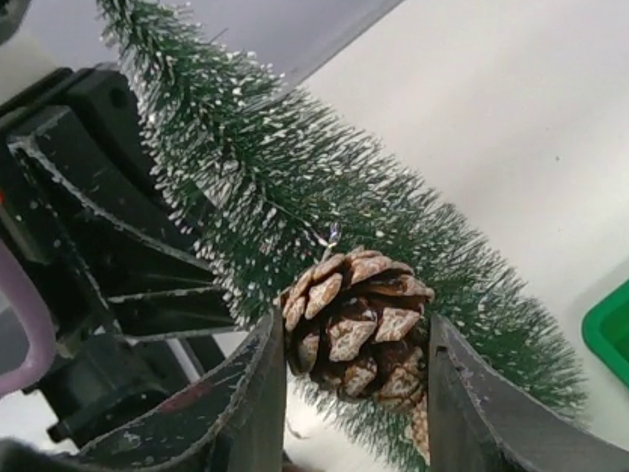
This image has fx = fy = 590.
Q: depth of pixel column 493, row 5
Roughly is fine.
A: It's about 63 cm away.
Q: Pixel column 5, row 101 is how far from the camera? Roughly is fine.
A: 22 cm, roughly.
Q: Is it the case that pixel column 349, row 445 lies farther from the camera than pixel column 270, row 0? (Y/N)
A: N
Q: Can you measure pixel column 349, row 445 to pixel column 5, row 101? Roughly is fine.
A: Estimated: 37 cm.
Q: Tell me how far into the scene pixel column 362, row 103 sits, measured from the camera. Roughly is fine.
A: 63 cm from the camera.
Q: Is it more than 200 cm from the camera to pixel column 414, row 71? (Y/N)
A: N
